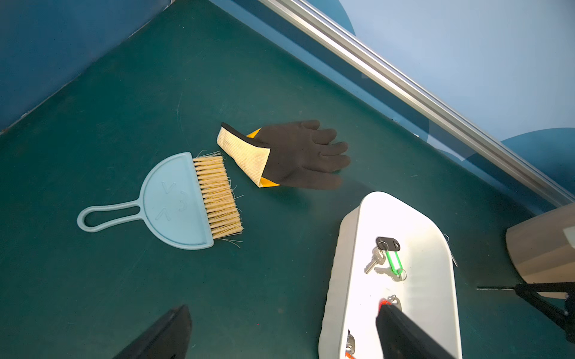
What lateral offset do the fingertips have to make up to be aligned with the blue brush near (184, 202)? Measure in cm. Positive means right. Answer: -11.8
How far in the gripper's pointing direction does the black glove near (304, 155) lie beyond the fingertips? Measure in cm. Answer: 23.8
How much more must the gripper move forward for its fingers to be level with the blue brush near (184, 202)? Measure in cm. Answer: 14.4
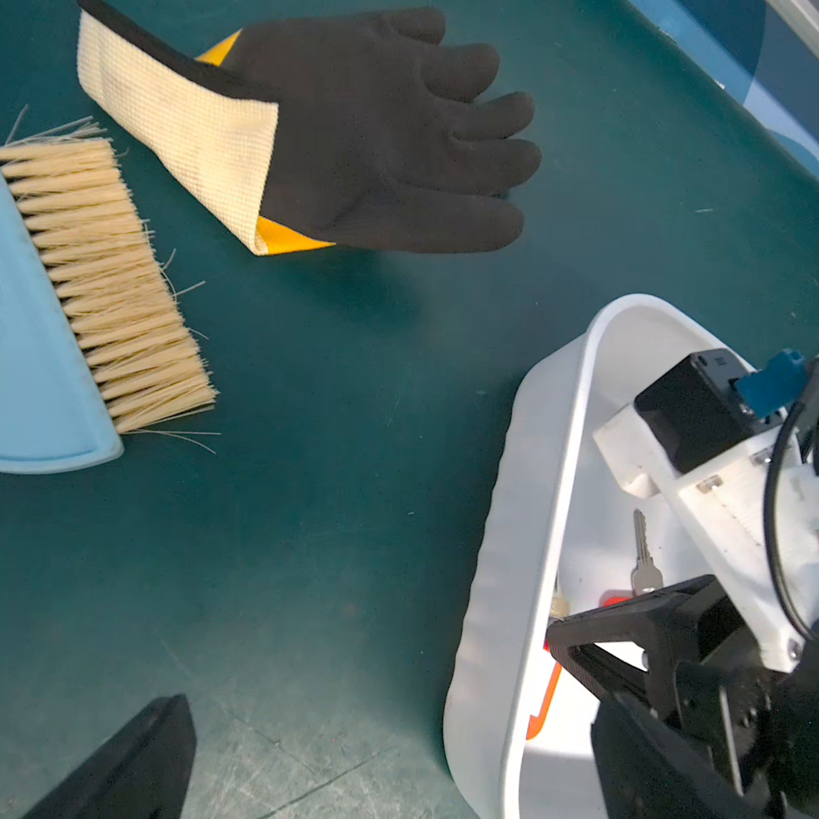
What lateral offset do the fingertips have to make up to be aligned with the cream cuff near (204, 133)? Measure in cm. Positive means right. Answer: -7.3
How far in the gripper's pointing direction does the cream cuff near (204, 133) lie beyond the fingertips? Measure in cm. Answer: 14.4
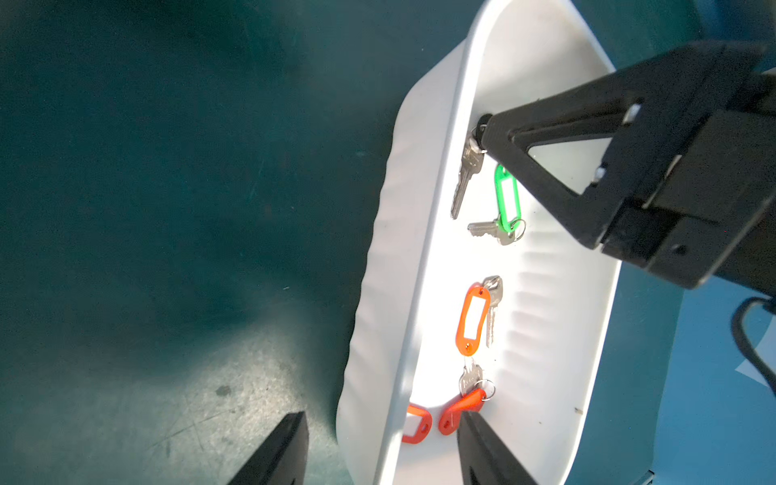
What lateral offset do the fingertips have to make up to be aligned with the black-tagged key near (466, 176)? Measure in cm. Count right as positive. Answer: 5.1
How far in the gripper's pointing direction does the black-tagged key near (466, 176) lie beyond the fingertips? Measure in cm. Answer: 10.9
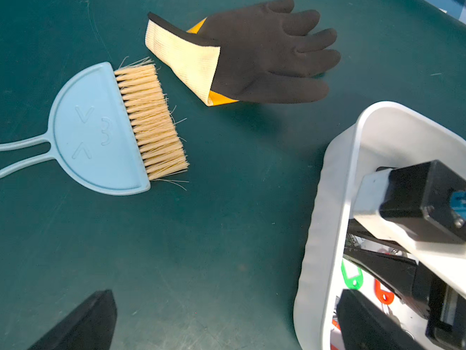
What lateral offset do the fingertips have to make up to be aligned with the black glove near (266, 54)? Measure in cm. Count right as positive. Answer: 4.1
How far in the gripper's pointing direction does the light-blue hand brush near (104, 134) lie beyond the fingertips? Measure in cm. Answer: 13.2
